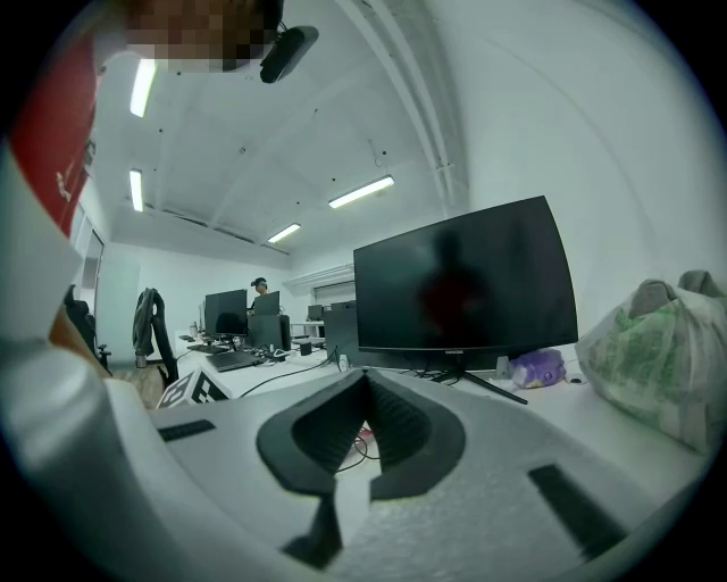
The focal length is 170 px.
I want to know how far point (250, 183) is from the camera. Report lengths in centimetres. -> 262.3 centimetres
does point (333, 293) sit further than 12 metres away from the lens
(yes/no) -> no
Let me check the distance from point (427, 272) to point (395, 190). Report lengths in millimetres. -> 3374 millimetres
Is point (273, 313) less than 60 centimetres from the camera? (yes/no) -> no
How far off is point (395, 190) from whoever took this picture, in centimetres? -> 319.5 centimetres
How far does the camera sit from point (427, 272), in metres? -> 0.462 metres
